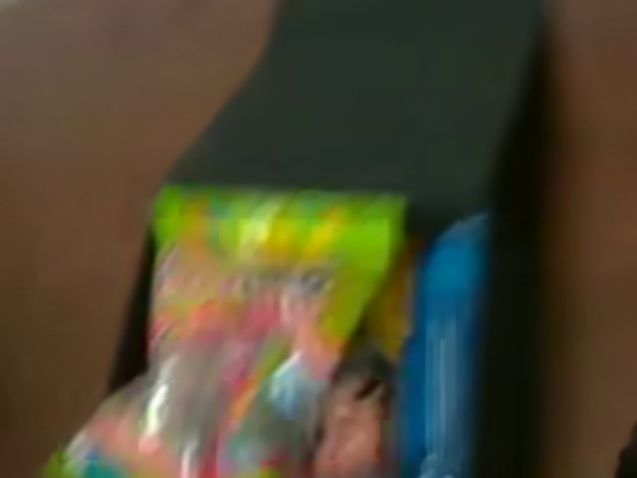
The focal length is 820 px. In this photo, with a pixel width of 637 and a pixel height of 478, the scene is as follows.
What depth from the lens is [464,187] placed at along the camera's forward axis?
369 mm

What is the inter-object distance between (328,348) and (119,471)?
11.9 cm

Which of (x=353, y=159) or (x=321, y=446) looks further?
(x=353, y=159)

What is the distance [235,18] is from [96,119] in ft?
0.46

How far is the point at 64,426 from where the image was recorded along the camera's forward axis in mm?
525

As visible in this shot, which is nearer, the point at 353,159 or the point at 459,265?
the point at 459,265

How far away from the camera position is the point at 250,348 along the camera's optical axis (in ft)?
1.23

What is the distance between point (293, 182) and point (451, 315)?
0.11 meters

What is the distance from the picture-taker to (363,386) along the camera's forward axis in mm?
372

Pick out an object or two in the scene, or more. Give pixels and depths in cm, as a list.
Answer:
- green bag (245, 363): 37.4 cm
- container (406, 89): 46.4 cm
- blue packet (444, 393): 36.7 cm

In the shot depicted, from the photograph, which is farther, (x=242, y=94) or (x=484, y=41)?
(x=242, y=94)

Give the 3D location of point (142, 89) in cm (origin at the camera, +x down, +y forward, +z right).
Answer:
(-11.8, 62.7, -13.9)

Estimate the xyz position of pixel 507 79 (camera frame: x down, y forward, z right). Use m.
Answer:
(-0.083, 0.435, 0.096)

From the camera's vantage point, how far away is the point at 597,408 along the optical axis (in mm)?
385

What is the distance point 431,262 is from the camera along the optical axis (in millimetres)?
394

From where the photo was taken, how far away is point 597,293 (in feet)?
1.33

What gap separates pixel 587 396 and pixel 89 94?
0.45 m

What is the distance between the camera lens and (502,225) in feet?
1.22
